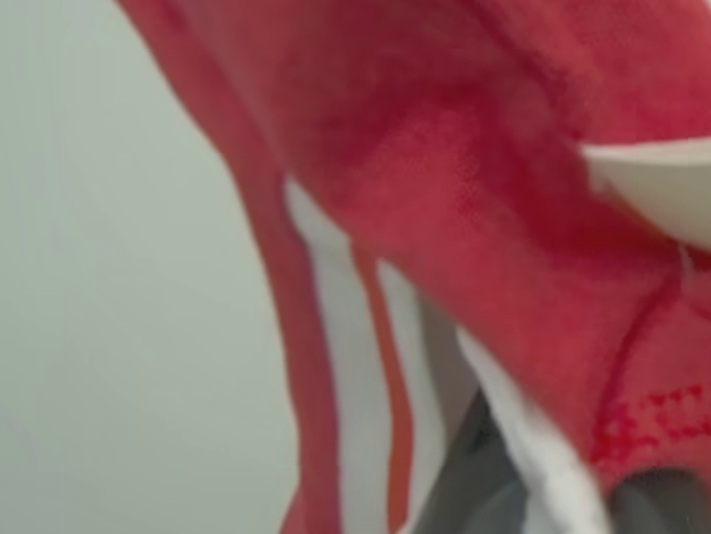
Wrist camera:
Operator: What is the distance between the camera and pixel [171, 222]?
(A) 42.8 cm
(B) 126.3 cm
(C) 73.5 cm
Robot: C
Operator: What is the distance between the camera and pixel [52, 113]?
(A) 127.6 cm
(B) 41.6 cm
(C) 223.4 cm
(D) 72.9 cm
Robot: D
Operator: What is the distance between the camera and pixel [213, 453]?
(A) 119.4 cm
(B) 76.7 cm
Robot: B
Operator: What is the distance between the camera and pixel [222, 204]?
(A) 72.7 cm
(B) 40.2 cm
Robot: A
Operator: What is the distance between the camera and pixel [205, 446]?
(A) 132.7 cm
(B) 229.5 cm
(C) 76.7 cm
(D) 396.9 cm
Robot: C
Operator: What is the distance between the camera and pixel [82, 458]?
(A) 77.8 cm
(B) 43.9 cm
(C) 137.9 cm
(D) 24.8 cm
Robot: A
